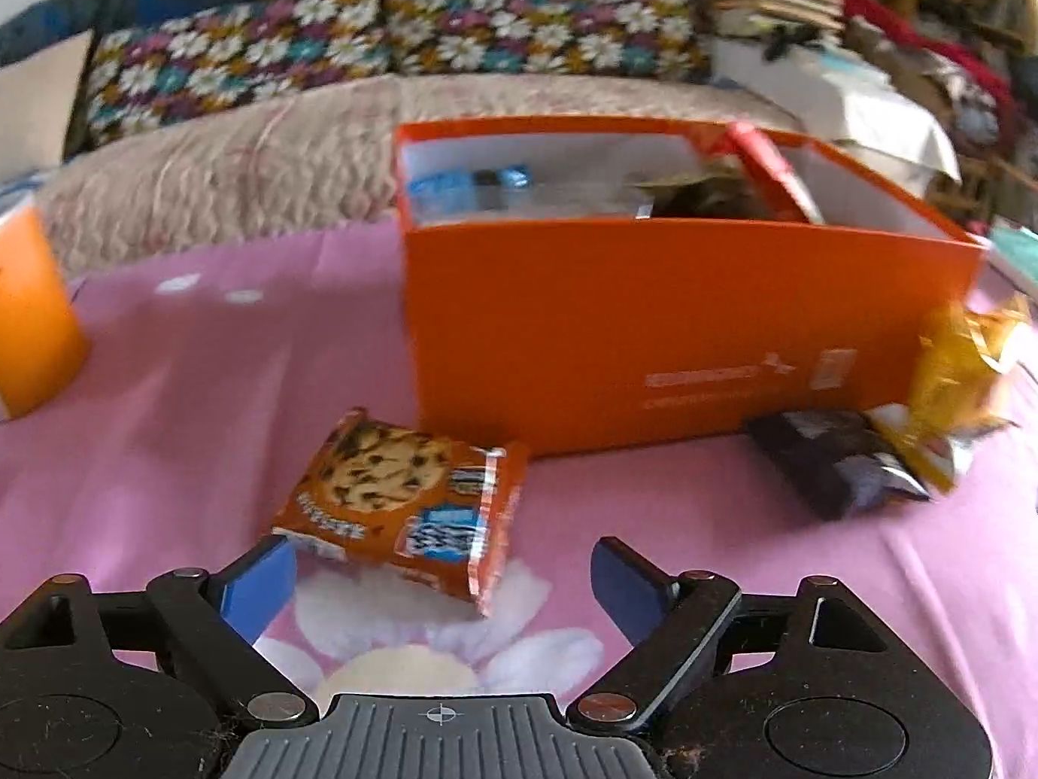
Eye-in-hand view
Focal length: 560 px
Determine the length of the cookie packet seen at (421, 506). Answer in a sentence.

In the real world, the longest dimension of the cookie packet seen at (421, 506) is about 3.0 in.

Tell me the distance between the camera and the pink cloth seen at (166, 458). Answer in a sentence.

From where the picture was taken, the pink cloth seen at (166, 458) is about 9.3 in away.

Ignore everything else; how wide is the cookie packet seen at (421, 506)? Answer in a sentence.

A gripper closing on the cookie packet seen at (421, 506) needs an opening of about 1.9 in.

